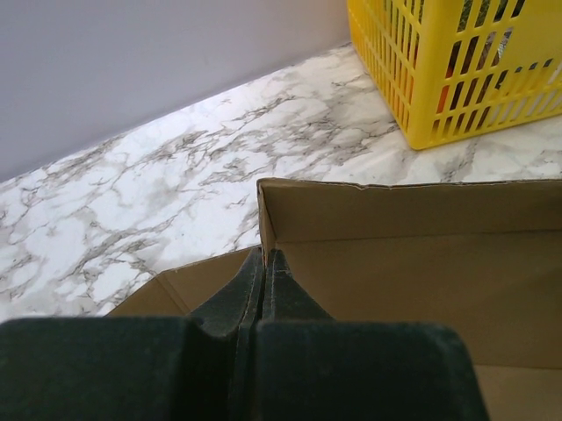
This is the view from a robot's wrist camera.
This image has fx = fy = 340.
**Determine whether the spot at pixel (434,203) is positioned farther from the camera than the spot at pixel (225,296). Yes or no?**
Yes.

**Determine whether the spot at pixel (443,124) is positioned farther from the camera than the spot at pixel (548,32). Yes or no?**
Yes.

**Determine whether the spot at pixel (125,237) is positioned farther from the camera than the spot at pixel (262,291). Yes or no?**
Yes.

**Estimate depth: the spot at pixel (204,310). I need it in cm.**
Roughly 8.3 centimetres.

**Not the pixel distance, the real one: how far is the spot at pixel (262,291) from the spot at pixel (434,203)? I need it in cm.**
Roughly 12.6 centimetres.

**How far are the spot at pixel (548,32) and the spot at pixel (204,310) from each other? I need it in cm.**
Roughly 38.4 centimetres.

